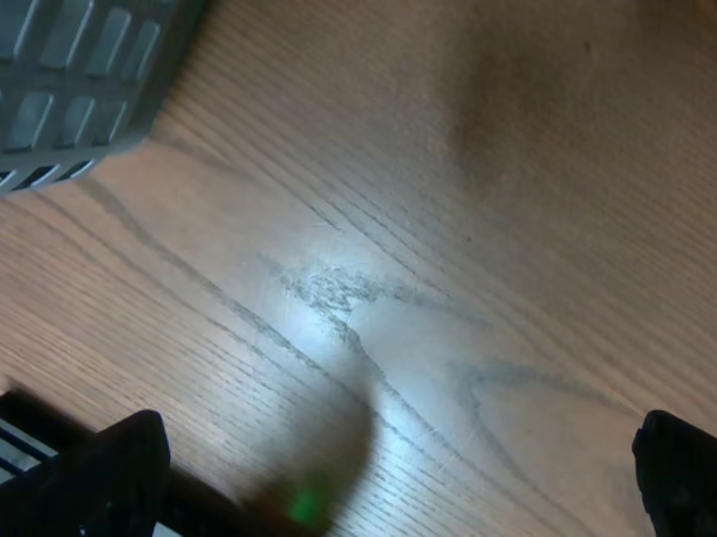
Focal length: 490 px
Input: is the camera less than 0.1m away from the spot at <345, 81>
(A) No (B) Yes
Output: (A)
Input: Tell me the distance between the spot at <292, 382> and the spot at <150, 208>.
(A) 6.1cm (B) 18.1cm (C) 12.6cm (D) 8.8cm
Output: (C)
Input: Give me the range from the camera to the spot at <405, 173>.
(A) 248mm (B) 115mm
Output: (A)
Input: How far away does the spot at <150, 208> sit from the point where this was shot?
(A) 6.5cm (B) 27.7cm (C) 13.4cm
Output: (B)
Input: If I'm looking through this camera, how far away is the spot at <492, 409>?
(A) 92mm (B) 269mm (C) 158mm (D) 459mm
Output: (B)
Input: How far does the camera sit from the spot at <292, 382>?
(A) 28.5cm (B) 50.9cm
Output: (A)
